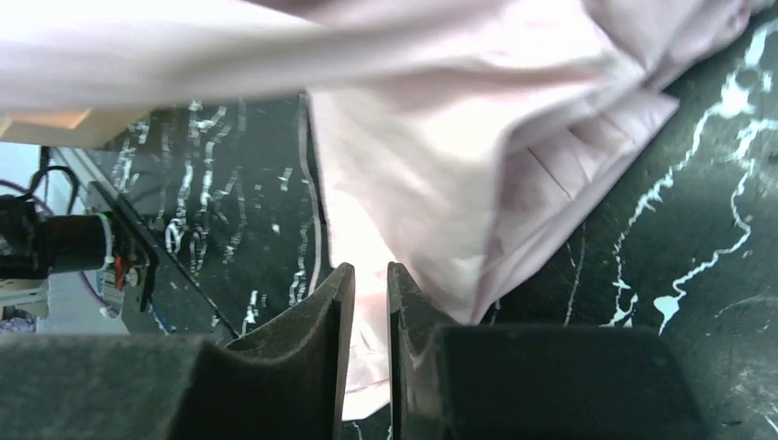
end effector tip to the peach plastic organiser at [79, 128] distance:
17.0 inches
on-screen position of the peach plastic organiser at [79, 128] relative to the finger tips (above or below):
above
